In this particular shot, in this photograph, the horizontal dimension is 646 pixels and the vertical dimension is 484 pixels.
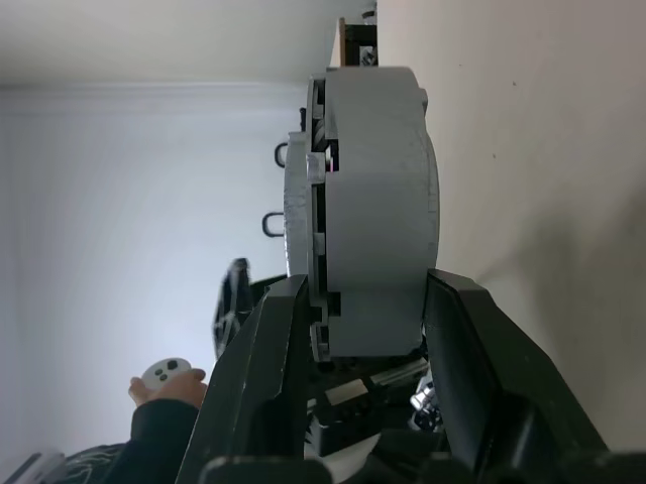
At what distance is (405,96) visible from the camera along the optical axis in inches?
4.03

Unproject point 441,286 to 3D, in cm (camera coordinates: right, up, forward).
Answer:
(2.6, -0.9, 8.5)

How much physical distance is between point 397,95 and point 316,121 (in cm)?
2.2

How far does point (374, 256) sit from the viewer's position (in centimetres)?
9.2

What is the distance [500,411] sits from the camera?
6.2cm

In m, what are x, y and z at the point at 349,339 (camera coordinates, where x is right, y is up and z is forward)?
(0.008, -0.024, 0.101)

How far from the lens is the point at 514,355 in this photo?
2.58 inches

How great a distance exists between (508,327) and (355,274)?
3.5 centimetres

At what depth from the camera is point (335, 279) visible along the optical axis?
9.3cm

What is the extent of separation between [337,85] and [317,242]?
0.043 m

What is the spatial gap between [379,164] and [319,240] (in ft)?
0.073

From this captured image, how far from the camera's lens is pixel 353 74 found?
0.352 feet

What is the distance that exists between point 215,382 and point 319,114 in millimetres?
71

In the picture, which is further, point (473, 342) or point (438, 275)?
point (438, 275)

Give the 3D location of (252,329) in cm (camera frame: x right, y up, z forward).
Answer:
(-1.2, -1.6, 7.2)

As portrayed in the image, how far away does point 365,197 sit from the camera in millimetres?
90

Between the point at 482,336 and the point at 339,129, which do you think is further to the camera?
the point at 339,129

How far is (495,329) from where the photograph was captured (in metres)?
0.071

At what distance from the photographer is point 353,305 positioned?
0.096 m
